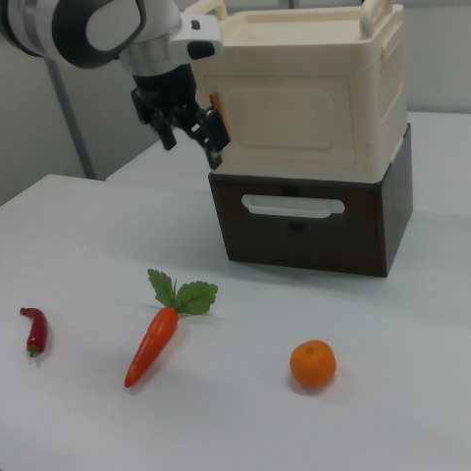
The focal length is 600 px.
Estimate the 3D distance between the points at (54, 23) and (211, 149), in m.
0.28
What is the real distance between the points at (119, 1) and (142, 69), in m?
0.12
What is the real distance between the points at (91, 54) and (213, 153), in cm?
24.5
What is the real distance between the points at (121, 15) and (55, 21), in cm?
6.7
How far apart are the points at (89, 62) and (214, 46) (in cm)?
16.2
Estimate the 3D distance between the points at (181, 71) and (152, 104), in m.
0.06
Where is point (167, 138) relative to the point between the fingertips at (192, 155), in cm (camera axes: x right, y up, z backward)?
-3.9, 2.6, -0.4
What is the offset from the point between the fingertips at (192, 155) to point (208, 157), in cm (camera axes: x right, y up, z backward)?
3.1, -0.9, 4.5
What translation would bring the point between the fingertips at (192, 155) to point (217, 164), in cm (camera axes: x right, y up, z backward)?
4.2, -1.8, 3.6
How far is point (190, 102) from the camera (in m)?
0.79
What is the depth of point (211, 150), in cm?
83.5
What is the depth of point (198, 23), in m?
0.74
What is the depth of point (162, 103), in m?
0.77
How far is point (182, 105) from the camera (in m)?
0.79
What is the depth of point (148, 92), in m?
0.77
